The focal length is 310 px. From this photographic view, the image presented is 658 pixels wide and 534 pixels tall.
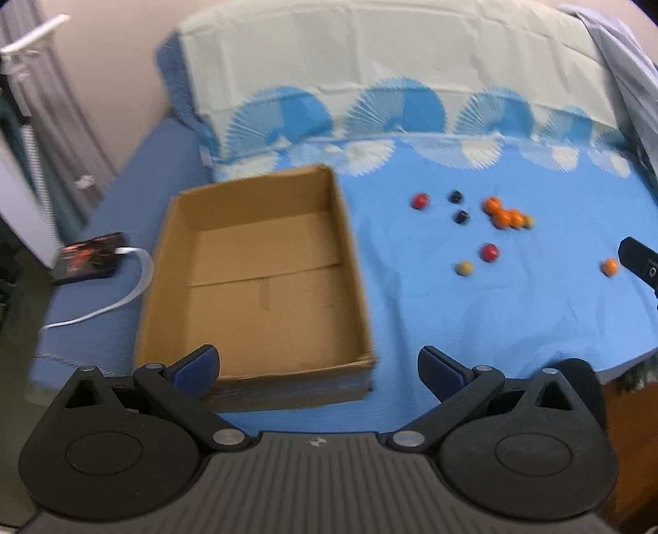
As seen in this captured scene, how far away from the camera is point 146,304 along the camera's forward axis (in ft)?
1.19

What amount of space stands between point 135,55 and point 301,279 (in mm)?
851

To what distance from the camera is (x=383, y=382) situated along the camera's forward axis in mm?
394

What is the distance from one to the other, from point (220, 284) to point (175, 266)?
80mm

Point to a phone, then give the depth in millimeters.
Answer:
(88, 258), 365 millimeters

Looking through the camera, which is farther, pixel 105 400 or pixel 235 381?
pixel 235 381

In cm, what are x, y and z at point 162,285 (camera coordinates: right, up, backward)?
(-22.9, -1.6, -40.1)

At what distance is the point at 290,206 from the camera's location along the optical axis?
541 mm

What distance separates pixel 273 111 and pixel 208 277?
424mm

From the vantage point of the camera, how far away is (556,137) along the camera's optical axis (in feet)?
2.15

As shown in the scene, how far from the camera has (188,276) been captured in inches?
19.31

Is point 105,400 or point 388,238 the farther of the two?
point 388,238

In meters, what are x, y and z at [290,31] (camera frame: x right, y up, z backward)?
(-0.067, 0.538, -0.516)

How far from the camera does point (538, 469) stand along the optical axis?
0.132 ft

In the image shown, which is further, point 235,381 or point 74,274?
point 74,274

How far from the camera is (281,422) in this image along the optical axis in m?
0.38

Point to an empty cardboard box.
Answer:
(262, 267)

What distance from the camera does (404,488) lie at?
0.04m

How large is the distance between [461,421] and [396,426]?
0.34 m
